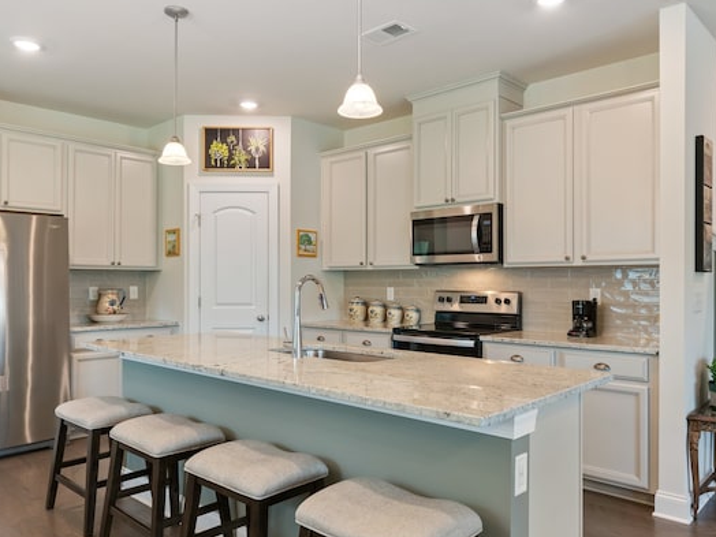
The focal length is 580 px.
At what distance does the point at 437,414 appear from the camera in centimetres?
154

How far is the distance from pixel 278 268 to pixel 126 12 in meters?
2.43

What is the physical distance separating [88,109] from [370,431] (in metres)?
4.08

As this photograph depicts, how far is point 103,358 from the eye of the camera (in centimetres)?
458

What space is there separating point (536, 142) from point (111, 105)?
335 cm

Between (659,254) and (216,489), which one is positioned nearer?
(216,489)

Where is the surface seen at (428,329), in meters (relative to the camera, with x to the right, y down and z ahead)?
(0.51, 0.45, 4.25)

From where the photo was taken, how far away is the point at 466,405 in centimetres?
159

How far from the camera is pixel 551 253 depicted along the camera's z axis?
12.6 feet

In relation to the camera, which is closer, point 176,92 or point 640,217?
point 640,217

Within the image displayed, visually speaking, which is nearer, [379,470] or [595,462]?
[379,470]

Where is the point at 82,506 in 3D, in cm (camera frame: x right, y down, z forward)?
(-150, 130, 314)

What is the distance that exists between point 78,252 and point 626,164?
4.10 metres

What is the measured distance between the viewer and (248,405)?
8.48 ft

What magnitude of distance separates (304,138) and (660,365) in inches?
133

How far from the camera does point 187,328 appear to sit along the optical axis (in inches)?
195

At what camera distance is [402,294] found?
5.07m

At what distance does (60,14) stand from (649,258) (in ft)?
11.6

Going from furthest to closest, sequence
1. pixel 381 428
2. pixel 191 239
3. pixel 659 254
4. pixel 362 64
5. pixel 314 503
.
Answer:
pixel 191 239
pixel 362 64
pixel 659 254
pixel 381 428
pixel 314 503

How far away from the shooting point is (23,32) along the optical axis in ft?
10.8

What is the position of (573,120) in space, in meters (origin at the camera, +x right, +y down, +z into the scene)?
(1.36, -0.93, 3.71)

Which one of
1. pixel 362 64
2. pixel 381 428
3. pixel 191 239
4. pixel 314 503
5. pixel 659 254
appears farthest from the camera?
pixel 191 239

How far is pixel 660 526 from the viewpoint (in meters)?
2.94
